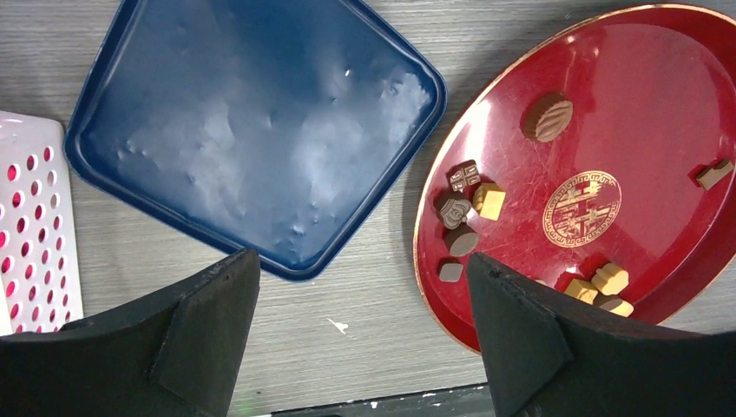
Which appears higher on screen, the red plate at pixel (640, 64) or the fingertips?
The red plate at pixel (640, 64) is higher in the photo.

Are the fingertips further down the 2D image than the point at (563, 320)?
No.

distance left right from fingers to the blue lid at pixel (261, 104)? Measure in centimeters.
For the blue lid at pixel (261, 104): 6.6 centimeters to the left.

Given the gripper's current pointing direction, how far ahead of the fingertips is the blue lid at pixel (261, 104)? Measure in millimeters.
Around 126 millimeters to go.

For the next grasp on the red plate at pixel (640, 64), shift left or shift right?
Right, as far as I can tell.

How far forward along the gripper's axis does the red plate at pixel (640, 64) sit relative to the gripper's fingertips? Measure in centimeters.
About 16.9 centimeters.

